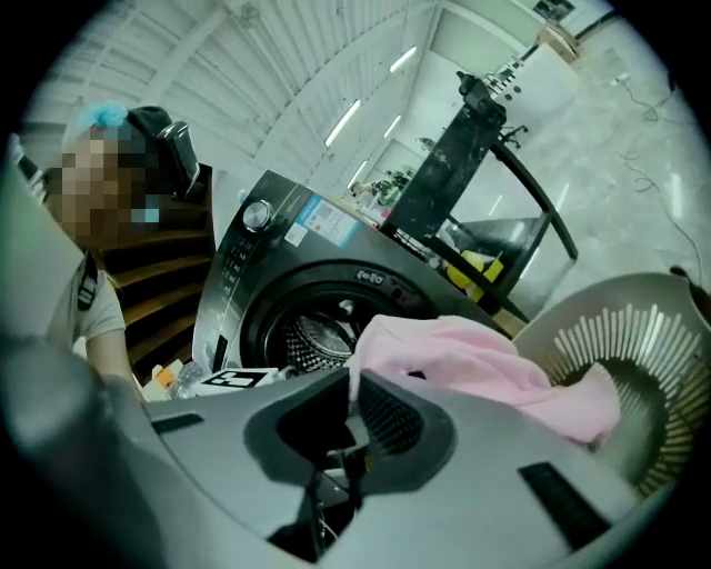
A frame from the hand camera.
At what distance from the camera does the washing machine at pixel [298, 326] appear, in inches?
Looks like 31.6 inches.
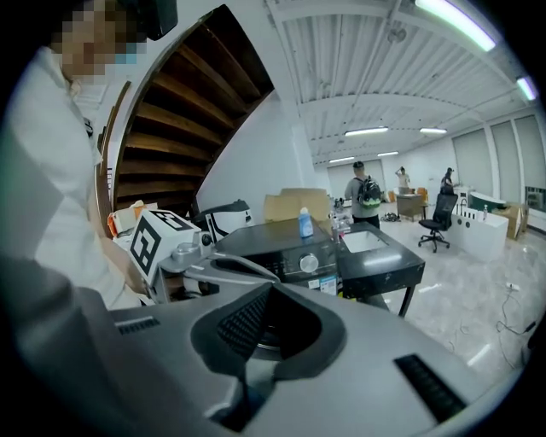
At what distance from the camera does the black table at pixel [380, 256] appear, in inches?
Looks like 25.4 inches.
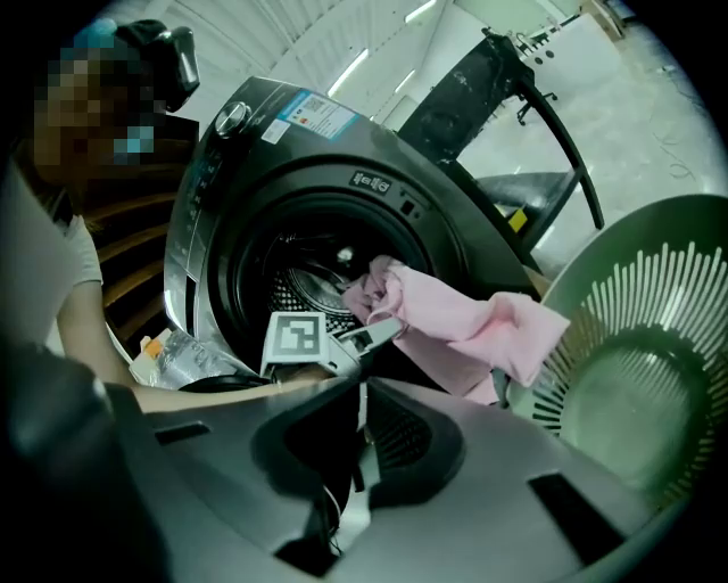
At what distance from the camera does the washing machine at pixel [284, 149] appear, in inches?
Looks like 7.4 inches.
